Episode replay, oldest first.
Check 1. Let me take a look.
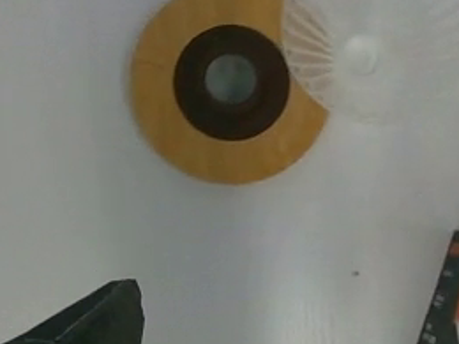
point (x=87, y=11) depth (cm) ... 43
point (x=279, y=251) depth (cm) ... 42
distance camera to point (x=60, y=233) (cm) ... 43
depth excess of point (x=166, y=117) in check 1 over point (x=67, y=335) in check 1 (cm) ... 30
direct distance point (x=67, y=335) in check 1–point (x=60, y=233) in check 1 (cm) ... 32
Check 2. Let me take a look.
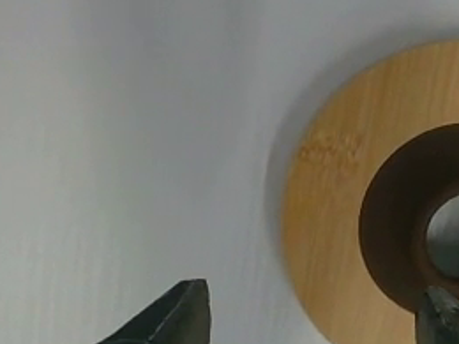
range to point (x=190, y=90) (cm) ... 23
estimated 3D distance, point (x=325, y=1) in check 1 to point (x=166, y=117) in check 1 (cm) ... 12
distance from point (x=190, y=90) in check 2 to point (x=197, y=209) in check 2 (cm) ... 4
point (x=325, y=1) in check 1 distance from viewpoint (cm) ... 42
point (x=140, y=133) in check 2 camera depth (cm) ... 23
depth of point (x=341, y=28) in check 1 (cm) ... 42
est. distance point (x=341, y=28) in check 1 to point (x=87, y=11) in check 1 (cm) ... 15
